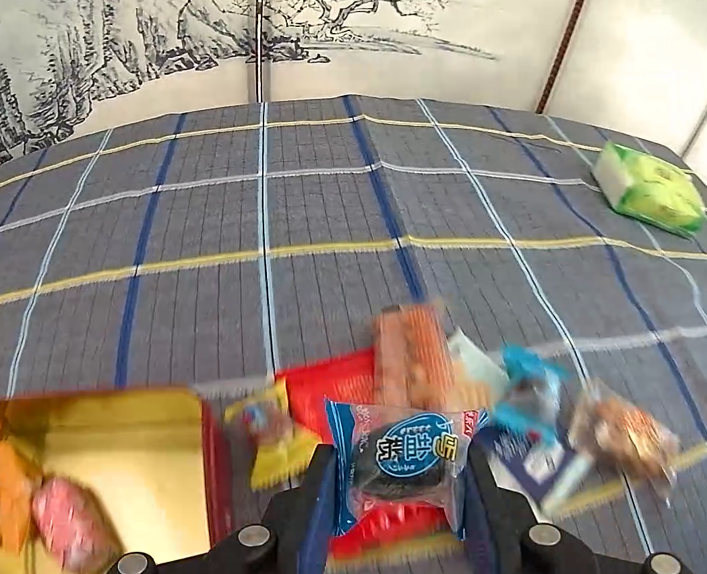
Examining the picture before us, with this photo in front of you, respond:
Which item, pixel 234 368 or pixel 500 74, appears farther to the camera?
pixel 500 74

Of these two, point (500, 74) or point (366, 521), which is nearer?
point (366, 521)

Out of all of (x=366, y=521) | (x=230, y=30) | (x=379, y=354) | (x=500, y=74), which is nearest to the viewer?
(x=366, y=521)

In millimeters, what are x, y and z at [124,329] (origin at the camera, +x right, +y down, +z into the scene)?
(-164, 24, 263)

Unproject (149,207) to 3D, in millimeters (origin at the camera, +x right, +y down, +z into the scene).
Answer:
(-190, -80, 350)

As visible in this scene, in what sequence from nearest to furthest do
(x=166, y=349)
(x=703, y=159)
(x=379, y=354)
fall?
1. (x=379, y=354)
2. (x=166, y=349)
3. (x=703, y=159)

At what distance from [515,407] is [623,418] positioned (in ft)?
0.279

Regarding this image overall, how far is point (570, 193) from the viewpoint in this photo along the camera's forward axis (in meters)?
0.418

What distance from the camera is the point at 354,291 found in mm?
296

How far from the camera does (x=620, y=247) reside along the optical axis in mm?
365

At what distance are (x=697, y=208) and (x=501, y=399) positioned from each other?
16.36 inches

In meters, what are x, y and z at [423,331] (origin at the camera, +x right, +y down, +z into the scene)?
(0.041, 0.025, 0.238)

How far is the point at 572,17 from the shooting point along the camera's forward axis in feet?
1.743

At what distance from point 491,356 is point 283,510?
208mm

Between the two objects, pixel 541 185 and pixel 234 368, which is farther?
pixel 541 185

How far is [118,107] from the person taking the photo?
547mm

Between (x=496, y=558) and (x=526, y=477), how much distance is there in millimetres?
156

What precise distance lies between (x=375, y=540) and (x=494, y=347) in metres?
0.152

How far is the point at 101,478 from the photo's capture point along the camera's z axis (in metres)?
0.194

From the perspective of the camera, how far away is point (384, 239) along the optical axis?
0.334 m

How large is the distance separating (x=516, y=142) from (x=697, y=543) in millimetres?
481

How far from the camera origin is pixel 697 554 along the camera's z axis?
166 mm

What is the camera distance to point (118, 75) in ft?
1.665
